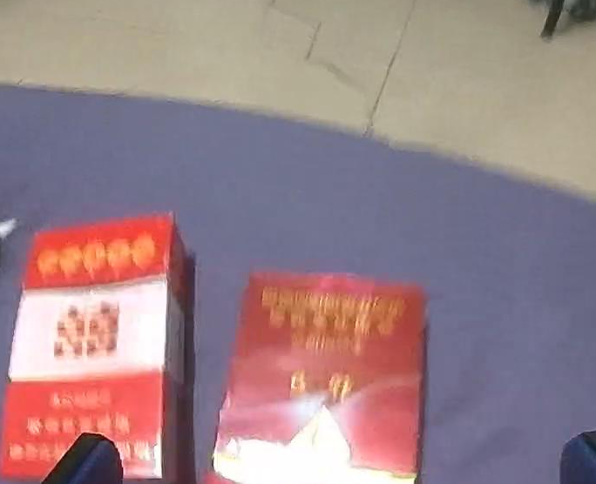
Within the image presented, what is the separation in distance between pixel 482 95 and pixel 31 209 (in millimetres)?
995

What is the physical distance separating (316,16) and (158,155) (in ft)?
3.572

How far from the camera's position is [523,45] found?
1.207 meters

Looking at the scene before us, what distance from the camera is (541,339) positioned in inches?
8.07

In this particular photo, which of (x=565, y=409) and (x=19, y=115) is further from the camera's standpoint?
(x=19, y=115)

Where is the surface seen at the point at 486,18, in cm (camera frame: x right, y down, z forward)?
(47.6, -59.2, 128.4)

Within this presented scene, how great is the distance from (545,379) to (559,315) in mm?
32

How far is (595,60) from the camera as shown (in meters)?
1.202

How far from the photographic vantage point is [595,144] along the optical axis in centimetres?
98.3

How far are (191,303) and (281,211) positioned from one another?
6.0 centimetres

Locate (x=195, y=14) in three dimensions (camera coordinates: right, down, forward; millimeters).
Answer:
(-252, -554, 1236)

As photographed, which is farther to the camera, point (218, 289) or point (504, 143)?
point (504, 143)

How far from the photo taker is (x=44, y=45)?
46.35 inches

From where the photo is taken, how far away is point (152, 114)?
0.942 feet

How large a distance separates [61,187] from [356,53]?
0.979 metres

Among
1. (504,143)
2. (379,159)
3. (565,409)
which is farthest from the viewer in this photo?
(504,143)

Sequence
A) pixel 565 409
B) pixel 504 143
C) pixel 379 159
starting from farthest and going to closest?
pixel 504 143 → pixel 379 159 → pixel 565 409

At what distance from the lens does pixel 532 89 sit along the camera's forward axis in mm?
1089

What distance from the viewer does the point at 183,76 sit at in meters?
1.067

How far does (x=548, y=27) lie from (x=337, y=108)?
69.2 cm

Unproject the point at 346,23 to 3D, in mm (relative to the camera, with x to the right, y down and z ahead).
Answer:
(106, -516, 1213)

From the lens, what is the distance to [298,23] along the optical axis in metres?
1.205

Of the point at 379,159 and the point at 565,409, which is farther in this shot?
the point at 379,159
